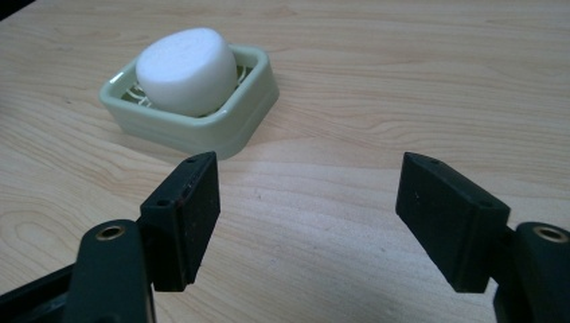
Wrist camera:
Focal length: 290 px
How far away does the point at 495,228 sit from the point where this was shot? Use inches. 2.6
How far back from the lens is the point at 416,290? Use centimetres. 13.2
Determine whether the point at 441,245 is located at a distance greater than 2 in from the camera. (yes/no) yes
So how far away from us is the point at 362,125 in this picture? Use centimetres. 19.6
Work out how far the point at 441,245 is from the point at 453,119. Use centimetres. 13.6
